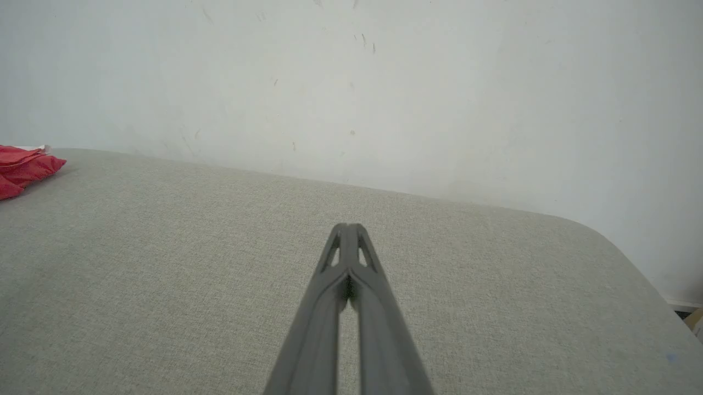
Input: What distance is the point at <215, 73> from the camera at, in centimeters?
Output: 52.7 cm
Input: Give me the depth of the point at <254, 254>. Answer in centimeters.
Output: 29.8 cm
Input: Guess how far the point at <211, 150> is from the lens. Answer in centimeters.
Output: 63.3 cm
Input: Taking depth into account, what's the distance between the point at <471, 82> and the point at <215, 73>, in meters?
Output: 0.483 m
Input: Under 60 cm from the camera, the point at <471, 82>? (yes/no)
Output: Yes
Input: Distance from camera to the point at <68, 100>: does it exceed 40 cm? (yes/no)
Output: Yes
